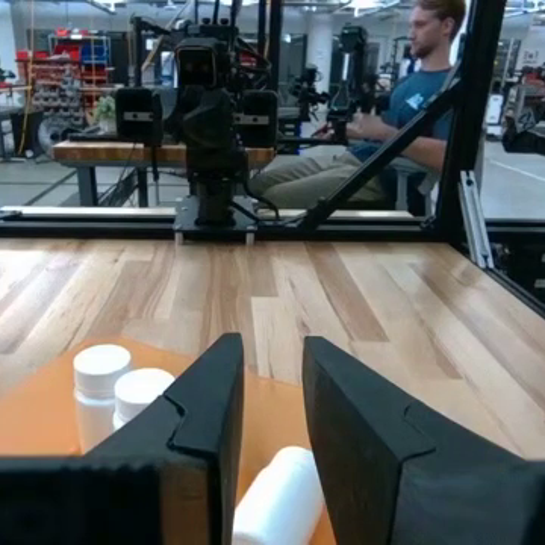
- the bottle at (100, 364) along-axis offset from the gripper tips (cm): 17.5
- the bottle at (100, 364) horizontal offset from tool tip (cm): left 9.5
